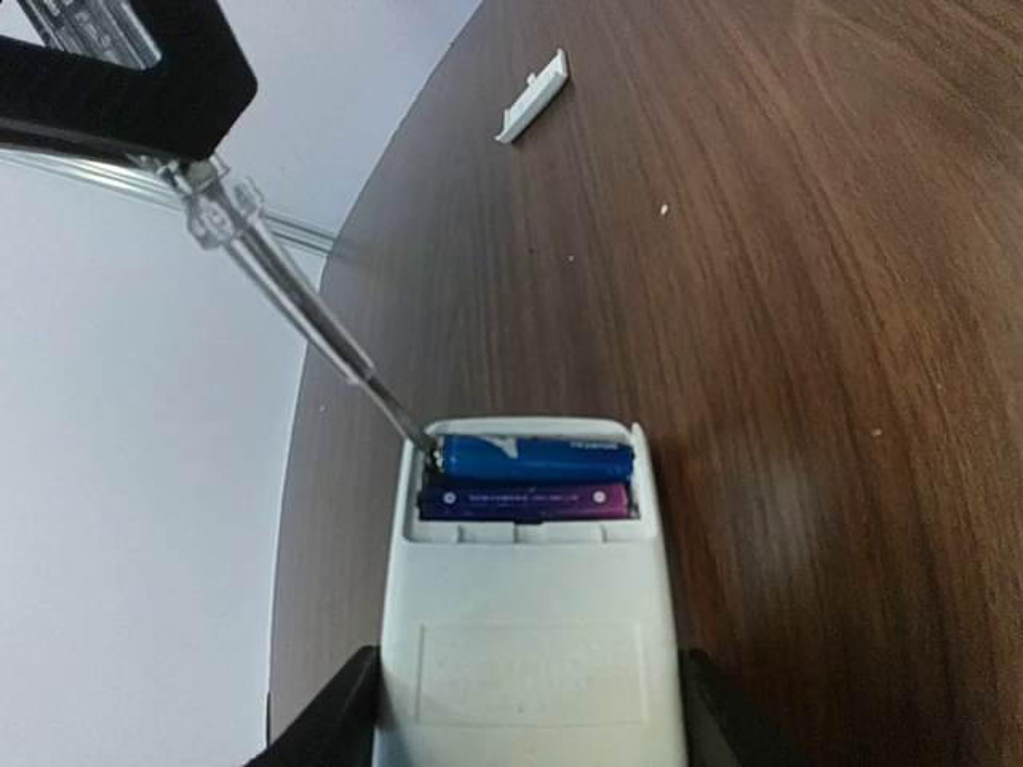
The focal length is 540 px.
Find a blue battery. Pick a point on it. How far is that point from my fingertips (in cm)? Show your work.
Where the fingertips would meet: pixel (531, 678), depth ≈ 9.3 cm
Blue battery: pixel (481, 459), depth ≈ 11.0 cm
Forward = object depth − fingertip depth = 11.0 − 9.3 = 1.7 cm
Right of the fingertips ≈ -1.0 cm
Down from the fingertips ≈ -4.1 cm
Straight-line distance = √(forward² + right² + down²) = √(1.7² + (-1.0)² + (-4.1)²) = 4.5 cm
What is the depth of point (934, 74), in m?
0.076
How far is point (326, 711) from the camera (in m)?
0.066
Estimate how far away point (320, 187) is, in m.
0.691
